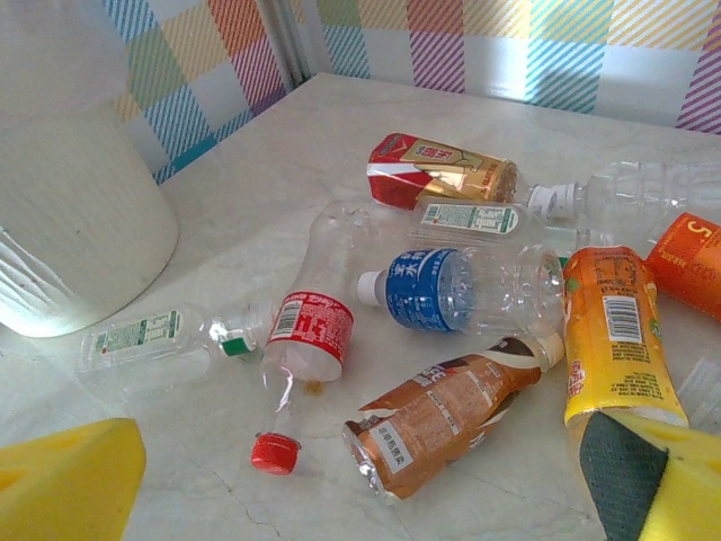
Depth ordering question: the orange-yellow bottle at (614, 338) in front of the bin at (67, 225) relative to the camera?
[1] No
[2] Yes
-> [2] Yes
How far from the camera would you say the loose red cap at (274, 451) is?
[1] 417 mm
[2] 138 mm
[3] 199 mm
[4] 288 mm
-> [4] 288 mm
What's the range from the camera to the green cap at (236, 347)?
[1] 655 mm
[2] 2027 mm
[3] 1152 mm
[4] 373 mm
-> [4] 373 mm
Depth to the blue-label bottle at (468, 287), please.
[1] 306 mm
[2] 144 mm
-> [1] 306 mm
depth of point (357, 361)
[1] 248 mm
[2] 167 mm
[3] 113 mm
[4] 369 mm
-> [4] 369 mm
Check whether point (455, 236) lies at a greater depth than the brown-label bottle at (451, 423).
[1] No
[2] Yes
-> [2] Yes
